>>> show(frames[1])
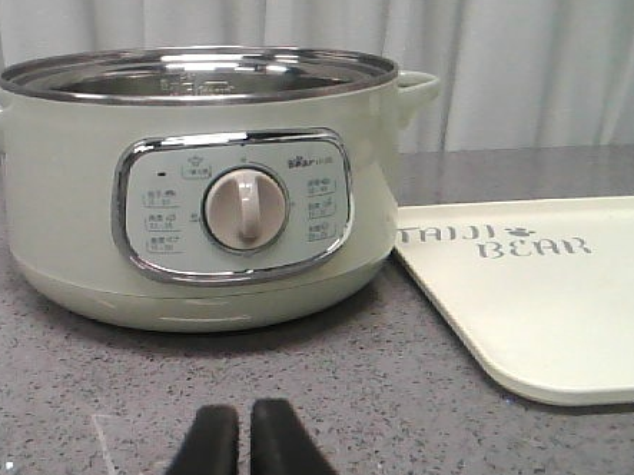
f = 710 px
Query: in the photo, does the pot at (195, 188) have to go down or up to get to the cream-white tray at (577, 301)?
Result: down
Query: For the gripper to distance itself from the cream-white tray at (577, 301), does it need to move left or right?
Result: left
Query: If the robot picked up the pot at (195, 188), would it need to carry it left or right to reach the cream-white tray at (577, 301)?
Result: right
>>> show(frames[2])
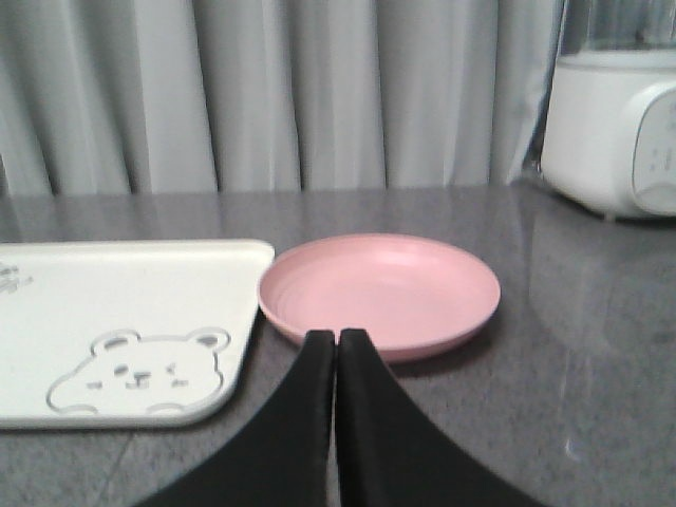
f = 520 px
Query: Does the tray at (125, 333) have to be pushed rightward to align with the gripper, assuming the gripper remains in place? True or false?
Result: True
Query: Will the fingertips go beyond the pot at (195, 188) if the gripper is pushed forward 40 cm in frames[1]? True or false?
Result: True
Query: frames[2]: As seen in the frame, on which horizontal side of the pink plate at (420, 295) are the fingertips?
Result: left
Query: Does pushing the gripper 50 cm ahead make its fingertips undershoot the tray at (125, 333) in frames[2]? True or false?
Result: False
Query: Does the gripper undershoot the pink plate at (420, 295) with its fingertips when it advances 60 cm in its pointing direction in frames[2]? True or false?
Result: False
